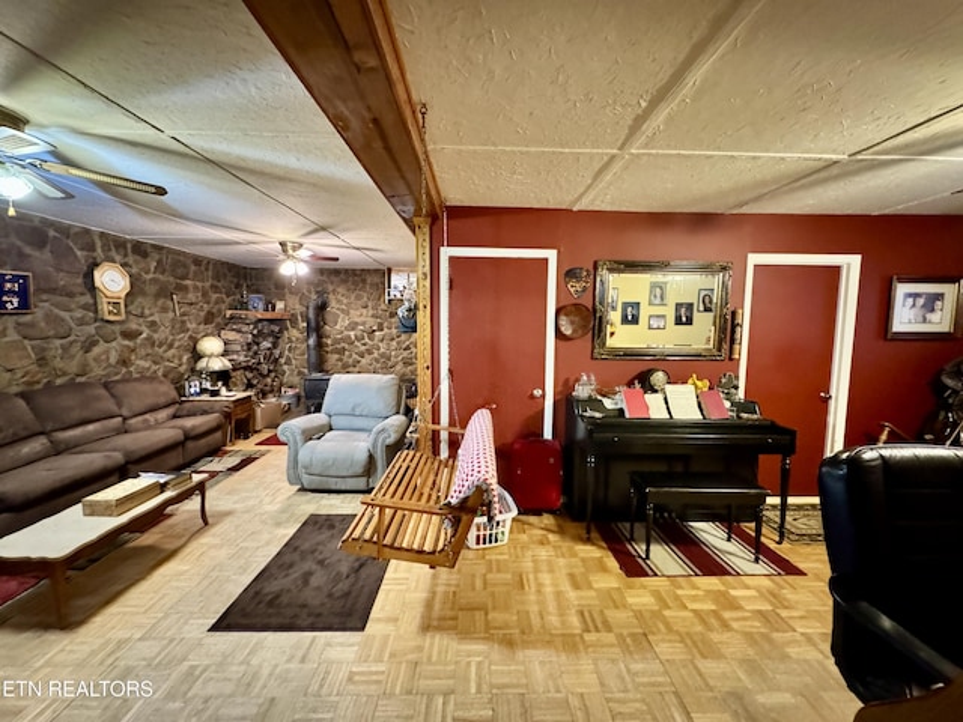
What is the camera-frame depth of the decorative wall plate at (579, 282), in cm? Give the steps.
Opposite edges: (577, 266), (577, 299)
Physical span across the view ≈ 25.7 cm
Span in the image = 299 − 266 = 33 px
Focal length ≈ 390 px
Distance from the camera = focal length × physical span / span in the image = 390 × 25.7 / 33 = 303.7 cm
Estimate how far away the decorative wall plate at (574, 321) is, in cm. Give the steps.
Opposite edges: (573, 302), (573, 340)
Physical span across the view ≈ 29.9 cm
Span in the image = 340 − 302 = 38 px
Distance from the camera = focal length × physical span / span in the image = 390 × 29.9 / 38 = 306.9 cm
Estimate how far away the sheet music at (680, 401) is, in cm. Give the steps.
Opposite edges: (666, 385), (702, 418)
Physical span across the view ≈ 35.1 cm
Span in the image = √((702 − 666)² + (418 − 385)²) = 49 px
Distance from the camera = focal length × physical span / span in the image = 390 × 35.1 / 49 = 279.4 cm
